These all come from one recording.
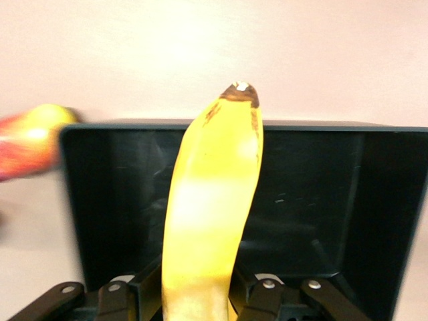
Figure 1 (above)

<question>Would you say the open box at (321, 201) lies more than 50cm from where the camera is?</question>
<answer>No.</answer>
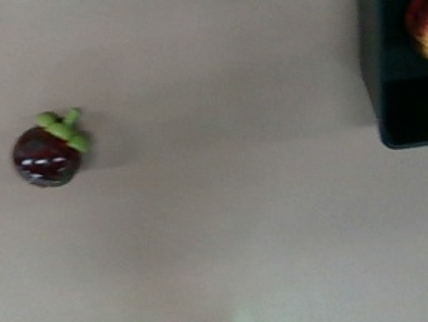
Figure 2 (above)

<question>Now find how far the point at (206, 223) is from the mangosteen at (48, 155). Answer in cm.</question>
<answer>18.2</answer>
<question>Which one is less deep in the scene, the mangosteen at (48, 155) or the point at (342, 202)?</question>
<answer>mangosteen at (48, 155)</answer>
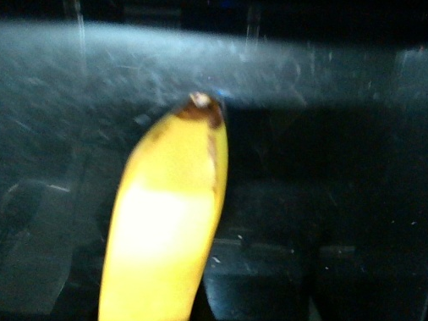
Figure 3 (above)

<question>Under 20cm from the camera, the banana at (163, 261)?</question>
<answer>Yes.</answer>
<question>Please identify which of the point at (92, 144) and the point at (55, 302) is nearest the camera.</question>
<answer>point at (92, 144)</answer>
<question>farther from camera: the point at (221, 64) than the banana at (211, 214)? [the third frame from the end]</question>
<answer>Yes.</answer>
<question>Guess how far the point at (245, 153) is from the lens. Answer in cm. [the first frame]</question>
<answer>10.2</answer>
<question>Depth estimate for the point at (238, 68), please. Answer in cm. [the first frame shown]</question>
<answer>28.6</answer>
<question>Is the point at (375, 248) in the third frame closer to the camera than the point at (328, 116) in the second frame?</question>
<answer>Yes.</answer>
